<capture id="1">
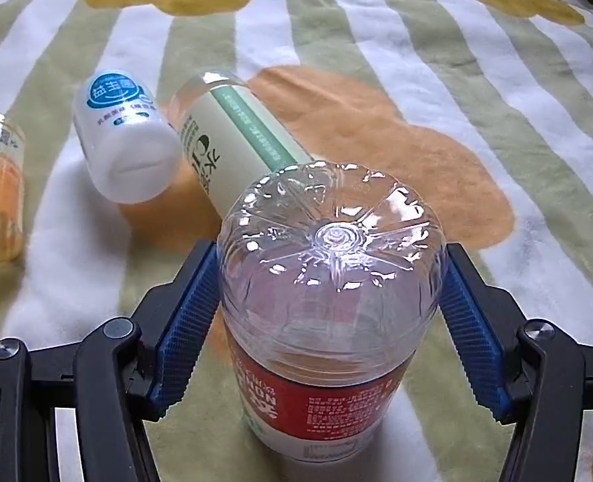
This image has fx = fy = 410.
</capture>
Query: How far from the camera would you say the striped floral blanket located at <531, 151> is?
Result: I'd say 316 mm.
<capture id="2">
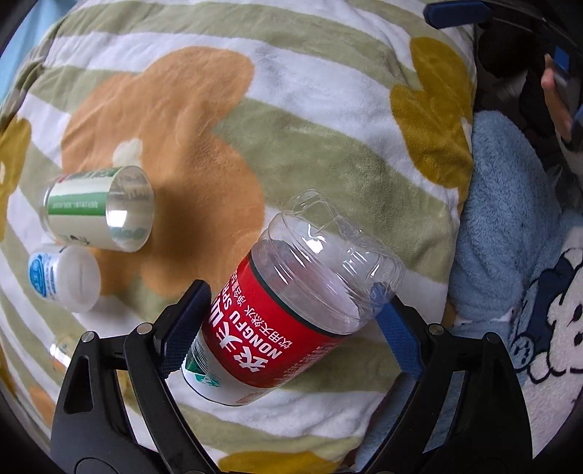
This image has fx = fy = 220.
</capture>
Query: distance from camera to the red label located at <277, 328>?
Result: 78 mm.
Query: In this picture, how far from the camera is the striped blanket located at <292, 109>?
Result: That's 163 mm.
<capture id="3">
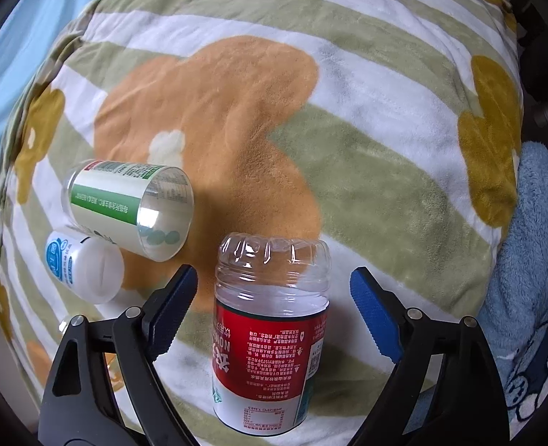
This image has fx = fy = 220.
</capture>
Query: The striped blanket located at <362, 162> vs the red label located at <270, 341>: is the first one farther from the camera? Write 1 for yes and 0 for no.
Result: 1
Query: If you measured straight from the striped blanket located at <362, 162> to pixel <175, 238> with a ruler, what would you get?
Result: About 135 mm, straight-line.
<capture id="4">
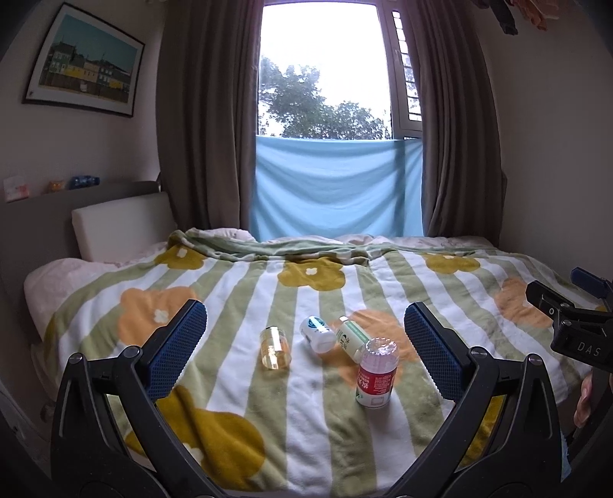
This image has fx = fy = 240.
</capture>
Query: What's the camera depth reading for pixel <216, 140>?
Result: 1103 mm from the camera.
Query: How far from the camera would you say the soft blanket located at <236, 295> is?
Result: I'd say 688 mm.
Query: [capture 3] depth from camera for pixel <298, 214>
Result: I'd say 144 mm.
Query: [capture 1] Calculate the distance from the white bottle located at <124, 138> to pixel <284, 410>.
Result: The distance is about 167 mm.
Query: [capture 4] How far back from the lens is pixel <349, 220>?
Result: Estimated at 1425 mm.
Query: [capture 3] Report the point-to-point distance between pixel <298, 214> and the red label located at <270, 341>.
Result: About 82 mm apart.
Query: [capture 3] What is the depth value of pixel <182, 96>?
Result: Its depth is about 158 mm.
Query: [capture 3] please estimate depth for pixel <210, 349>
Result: Somewhere near 149 mm.
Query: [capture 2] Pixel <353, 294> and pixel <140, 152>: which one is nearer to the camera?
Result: Pixel <353, 294> is closest.
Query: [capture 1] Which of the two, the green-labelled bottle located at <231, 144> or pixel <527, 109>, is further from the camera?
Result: Pixel <527, 109> is farther.
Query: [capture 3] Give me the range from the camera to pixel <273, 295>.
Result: Depth: 98 mm.
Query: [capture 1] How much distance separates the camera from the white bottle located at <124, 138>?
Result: Approximately 212 mm.
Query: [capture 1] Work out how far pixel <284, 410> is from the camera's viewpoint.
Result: I'd estimate 125 mm.
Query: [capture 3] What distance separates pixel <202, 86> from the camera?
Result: Estimated at 154 mm.
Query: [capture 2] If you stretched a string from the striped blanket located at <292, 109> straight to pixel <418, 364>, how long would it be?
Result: About 181 mm apart.
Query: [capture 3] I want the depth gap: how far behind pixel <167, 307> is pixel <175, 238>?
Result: by 58 mm
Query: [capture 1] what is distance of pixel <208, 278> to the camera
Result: 105 mm from the camera.
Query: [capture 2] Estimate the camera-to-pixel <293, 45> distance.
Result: It's 166 mm away.
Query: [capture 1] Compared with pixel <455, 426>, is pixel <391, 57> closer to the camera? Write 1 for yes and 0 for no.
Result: 0
